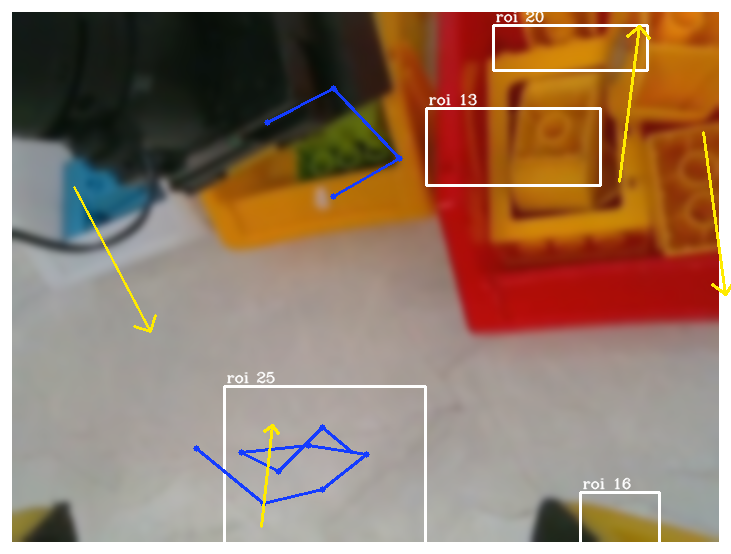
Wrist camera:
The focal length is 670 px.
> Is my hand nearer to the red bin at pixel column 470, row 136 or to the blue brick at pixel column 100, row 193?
The red bin
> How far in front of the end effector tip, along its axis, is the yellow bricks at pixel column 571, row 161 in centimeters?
About 20.1 centimetres
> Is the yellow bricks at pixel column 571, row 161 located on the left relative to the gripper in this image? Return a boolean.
False
